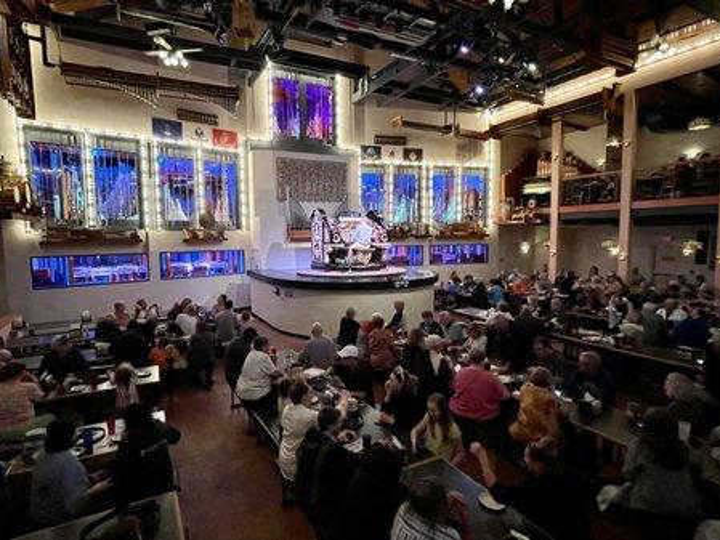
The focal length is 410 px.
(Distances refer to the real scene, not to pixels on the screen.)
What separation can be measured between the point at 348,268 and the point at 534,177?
946cm

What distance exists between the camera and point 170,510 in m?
2.66

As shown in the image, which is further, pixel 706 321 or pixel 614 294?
pixel 614 294

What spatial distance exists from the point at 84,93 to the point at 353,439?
1044 cm

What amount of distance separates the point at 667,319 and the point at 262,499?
292 inches

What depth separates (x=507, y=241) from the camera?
16.9 meters

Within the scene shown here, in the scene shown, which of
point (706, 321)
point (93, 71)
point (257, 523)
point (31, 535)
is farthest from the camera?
point (93, 71)

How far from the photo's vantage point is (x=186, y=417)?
5.66 metres

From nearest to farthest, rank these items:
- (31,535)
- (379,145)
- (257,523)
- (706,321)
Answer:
(31,535), (257,523), (706,321), (379,145)

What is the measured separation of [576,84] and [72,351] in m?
14.5

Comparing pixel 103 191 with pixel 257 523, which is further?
pixel 103 191

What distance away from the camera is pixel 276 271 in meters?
11.6

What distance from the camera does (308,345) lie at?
5760mm

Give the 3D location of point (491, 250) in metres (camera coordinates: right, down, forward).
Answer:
(5.16, -0.76, 16.62)

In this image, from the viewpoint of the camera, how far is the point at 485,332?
755 cm

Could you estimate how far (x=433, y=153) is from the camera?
1583 cm

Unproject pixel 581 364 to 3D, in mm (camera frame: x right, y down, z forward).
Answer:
(2422, 1038, 4678)

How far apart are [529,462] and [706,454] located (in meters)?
2.02

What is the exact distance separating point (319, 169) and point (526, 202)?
827cm

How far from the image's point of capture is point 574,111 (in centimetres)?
1333

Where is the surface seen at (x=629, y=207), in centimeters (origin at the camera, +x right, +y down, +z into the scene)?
(750, -175, 1197)

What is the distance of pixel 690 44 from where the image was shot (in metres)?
10.5

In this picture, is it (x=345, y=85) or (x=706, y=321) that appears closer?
(x=706, y=321)
